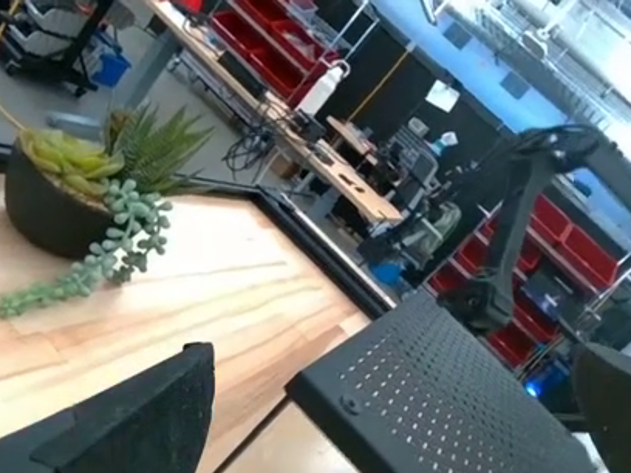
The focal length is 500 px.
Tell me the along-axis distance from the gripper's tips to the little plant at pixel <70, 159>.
246 mm
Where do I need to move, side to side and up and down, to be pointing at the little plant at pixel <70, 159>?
left by 203 mm, up by 19 mm
